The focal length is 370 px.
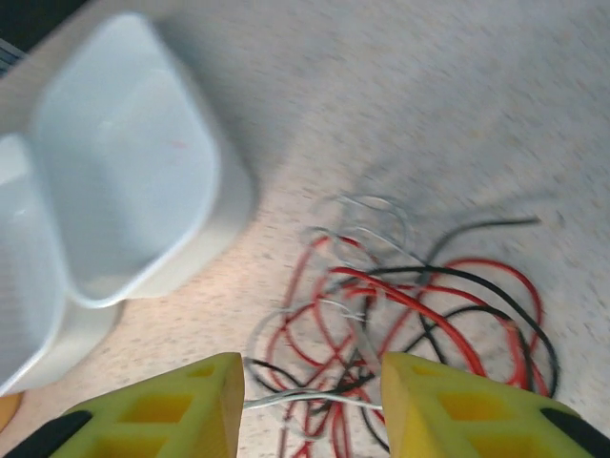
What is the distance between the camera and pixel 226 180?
24.7cm

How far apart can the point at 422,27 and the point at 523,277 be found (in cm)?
18.6

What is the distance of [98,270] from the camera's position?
1.007 ft

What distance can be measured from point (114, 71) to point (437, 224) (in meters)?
0.341

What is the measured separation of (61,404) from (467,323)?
37.6cm

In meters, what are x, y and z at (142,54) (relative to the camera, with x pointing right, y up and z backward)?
(-0.161, 0.174, -0.362)

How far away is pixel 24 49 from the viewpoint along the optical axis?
52.9 cm

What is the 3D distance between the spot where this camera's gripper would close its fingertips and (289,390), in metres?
0.172

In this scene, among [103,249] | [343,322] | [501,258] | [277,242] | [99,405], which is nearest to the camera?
[99,405]

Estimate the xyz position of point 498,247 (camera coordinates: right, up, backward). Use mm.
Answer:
(112, -9, -216)

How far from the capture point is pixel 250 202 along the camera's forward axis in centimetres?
28.5

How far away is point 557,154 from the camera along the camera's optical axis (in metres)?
0.212

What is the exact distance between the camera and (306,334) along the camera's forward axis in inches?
10.19

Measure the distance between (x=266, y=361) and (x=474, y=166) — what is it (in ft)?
0.631

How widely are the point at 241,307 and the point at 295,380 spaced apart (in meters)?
0.069

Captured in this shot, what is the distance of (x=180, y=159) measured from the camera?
0.345 meters

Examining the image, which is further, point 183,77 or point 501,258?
point 183,77

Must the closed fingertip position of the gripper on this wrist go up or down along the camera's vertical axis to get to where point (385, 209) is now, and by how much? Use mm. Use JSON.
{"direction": "up", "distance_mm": 50}

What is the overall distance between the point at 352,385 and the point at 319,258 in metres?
0.087

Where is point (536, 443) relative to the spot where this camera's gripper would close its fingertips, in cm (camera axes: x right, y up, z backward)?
(3.4, 0.3, 3.7)

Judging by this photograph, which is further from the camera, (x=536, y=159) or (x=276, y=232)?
(x=276, y=232)

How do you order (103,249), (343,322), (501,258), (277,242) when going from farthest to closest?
(103,249) → (277,242) → (343,322) → (501,258)

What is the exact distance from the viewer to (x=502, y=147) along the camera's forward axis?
226mm

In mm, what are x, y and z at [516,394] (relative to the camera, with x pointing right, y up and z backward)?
(39, -30, -68)

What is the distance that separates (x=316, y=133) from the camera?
0.946ft

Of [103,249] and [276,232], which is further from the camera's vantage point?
[103,249]

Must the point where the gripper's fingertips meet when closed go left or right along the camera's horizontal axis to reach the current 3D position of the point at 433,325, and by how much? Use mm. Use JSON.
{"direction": "right", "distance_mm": 74}
